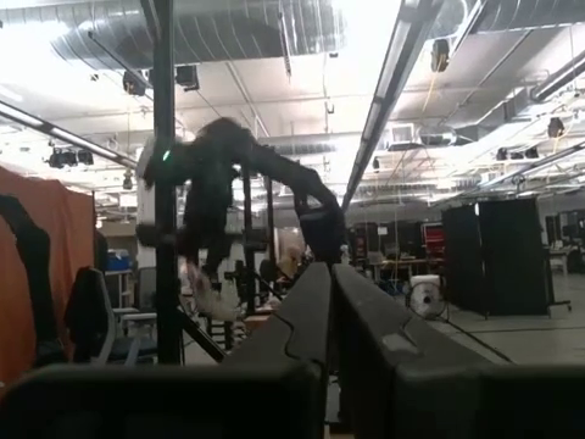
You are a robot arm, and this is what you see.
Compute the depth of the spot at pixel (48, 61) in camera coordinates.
2.72 meters
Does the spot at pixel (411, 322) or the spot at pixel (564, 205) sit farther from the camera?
the spot at pixel (564, 205)
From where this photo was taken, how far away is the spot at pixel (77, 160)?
4.44 meters
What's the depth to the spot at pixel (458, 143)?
5.18 meters
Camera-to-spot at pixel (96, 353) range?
2.62 meters
